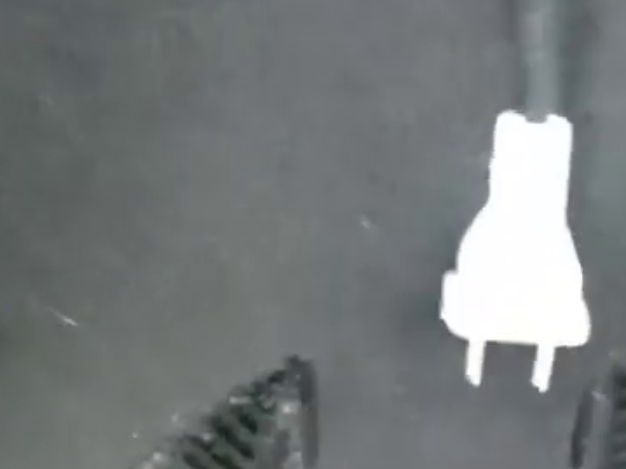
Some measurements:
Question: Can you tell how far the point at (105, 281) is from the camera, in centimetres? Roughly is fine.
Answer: Roughly 16 centimetres

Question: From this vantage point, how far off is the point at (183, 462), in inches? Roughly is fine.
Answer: Roughly 4 inches

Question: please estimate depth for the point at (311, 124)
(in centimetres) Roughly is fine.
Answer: Roughly 14 centimetres

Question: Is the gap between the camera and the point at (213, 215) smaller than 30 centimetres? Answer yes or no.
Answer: Yes

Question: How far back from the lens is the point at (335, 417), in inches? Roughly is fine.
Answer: Roughly 7 inches

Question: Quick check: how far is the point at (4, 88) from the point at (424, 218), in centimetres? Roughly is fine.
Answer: Roughly 7 centimetres

